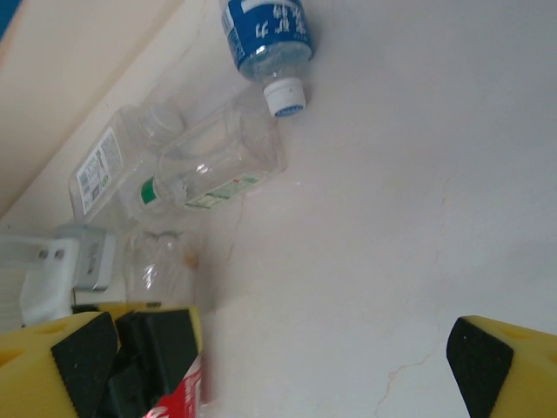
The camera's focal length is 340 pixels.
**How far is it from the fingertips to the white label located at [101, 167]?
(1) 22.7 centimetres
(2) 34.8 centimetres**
(2) 34.8 centimetres

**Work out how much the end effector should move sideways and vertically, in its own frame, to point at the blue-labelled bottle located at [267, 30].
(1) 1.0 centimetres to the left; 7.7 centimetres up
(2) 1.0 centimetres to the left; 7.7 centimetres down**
(1) 1.0 centimetres to the left; 7.7 centimetres up

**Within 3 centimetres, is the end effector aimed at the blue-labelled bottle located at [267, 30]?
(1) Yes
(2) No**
(2) No

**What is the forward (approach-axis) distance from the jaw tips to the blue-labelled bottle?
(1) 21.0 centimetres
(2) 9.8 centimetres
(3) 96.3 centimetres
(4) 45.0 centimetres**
(1) 21.0 centimetres

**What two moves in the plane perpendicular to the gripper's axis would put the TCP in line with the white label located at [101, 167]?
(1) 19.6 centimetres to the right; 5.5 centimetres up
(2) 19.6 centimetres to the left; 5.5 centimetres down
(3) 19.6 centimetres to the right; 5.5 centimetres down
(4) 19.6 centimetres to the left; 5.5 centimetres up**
(2) 19.6 centimetres to the left; 5.5 centimetres down

